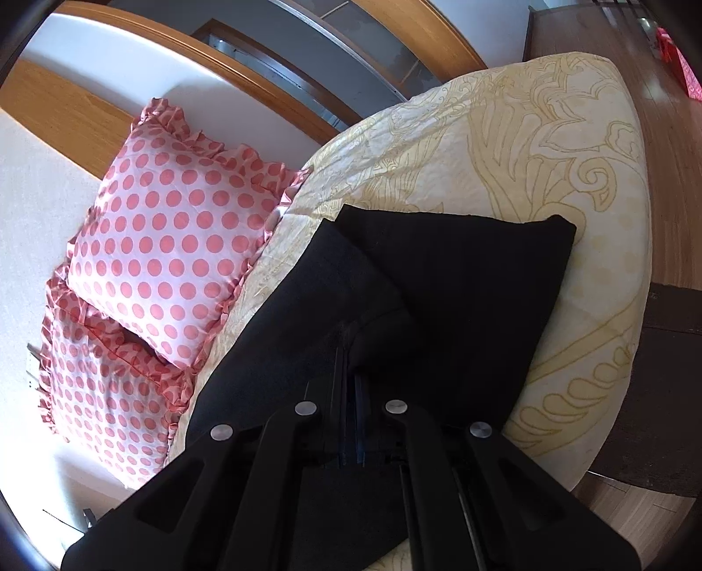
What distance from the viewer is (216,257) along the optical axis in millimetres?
388

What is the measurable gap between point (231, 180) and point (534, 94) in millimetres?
431

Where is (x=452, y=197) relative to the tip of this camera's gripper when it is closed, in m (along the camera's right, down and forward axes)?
(0.055, -0.085, 0.008)

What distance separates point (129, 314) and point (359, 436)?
494 mm

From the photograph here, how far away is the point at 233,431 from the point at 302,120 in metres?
0.69

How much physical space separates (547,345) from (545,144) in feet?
0.34

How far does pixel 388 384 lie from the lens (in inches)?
3.72

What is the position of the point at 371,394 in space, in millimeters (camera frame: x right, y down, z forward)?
(7, 37, 87)

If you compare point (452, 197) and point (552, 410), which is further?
point (452, 197)

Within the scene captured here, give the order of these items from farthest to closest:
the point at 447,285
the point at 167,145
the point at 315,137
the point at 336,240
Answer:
the point at 315,137 → the point at 167,145 → the point at 336,240 → the point at 447,285

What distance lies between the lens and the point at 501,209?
107mm

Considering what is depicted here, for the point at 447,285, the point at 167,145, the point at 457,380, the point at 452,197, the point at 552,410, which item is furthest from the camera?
the point at 167,145

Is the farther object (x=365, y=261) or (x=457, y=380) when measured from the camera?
(x=365, y=261)

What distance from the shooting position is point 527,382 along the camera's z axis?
0.07 meters

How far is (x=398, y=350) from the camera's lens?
0.371ft

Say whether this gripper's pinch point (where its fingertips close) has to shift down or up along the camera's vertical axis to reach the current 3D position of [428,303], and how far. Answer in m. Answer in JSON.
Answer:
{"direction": "up", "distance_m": 0.029}

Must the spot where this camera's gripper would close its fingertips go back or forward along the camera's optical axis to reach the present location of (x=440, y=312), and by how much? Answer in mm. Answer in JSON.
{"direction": "back", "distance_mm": 19}

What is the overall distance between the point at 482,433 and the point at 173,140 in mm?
559

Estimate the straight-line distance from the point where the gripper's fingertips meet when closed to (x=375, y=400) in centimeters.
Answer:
4.6

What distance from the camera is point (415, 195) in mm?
163

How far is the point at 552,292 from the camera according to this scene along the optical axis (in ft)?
0.24

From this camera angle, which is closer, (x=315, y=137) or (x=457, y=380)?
(x=457, y=380)

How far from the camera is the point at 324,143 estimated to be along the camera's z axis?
619 millimetres

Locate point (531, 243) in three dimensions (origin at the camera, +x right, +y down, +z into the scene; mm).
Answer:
(68, -16, 84)

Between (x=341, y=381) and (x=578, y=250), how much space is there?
0.10m

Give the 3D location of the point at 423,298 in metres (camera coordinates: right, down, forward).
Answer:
(0.033, 0.006, 0.121)

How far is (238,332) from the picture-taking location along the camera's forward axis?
0.32 metres
